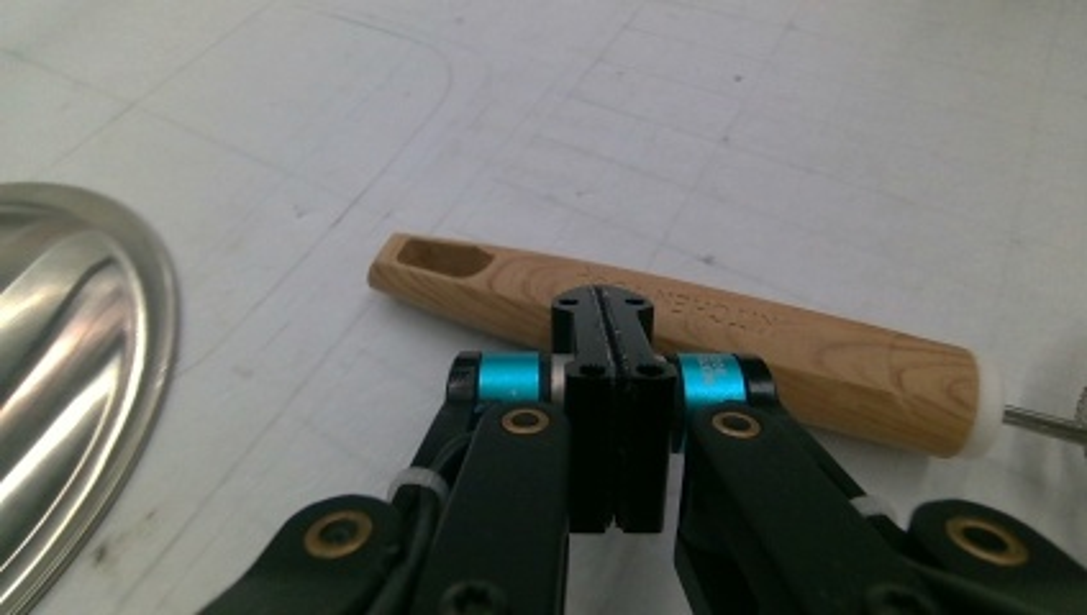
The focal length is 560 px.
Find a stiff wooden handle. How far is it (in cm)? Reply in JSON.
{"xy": [667, 334], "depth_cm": 9.7}
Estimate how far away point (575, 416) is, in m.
0.07
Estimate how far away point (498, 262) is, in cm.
10.8
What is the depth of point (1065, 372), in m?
0.11
